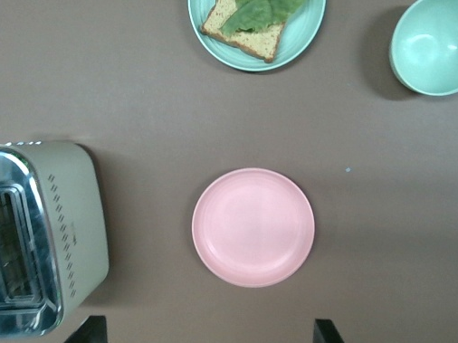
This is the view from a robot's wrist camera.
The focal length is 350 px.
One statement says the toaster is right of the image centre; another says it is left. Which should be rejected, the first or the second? the first
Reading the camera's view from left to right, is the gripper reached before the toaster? no
